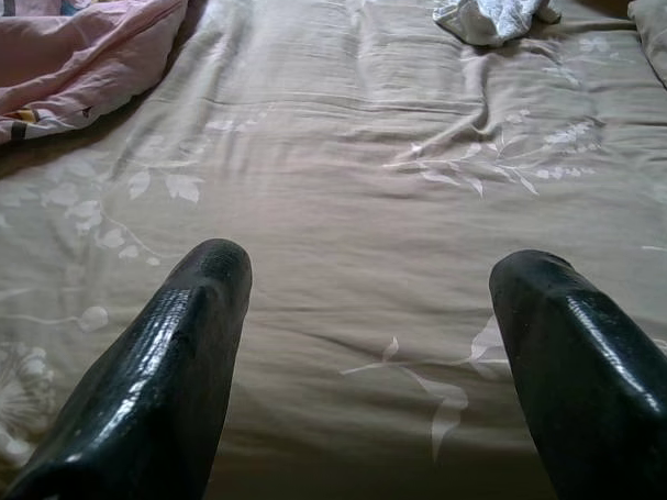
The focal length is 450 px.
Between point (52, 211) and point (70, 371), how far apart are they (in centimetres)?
16.0

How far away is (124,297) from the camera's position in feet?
1.176

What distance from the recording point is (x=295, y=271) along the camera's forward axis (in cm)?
38.1

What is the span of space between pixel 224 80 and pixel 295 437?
41.0 cm

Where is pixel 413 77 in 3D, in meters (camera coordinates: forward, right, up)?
(0.565, 0.103, 0.222)

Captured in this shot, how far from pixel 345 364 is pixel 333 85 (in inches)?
13.95

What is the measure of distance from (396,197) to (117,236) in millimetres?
259

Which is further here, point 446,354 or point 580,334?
point 446,354

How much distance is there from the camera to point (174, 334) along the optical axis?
0.065 m

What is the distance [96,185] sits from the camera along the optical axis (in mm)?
424

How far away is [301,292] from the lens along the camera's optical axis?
369 millimetres

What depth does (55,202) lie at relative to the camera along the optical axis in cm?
40.9

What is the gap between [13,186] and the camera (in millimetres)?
415

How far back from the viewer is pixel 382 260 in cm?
39.2

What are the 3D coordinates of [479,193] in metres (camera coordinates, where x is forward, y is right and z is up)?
(0.448, 0.148, 0.057)

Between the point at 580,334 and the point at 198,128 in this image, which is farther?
the point at 198,128

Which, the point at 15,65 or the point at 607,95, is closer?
the point at 15,65

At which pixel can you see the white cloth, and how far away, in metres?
(492, 10), 0.621 metres
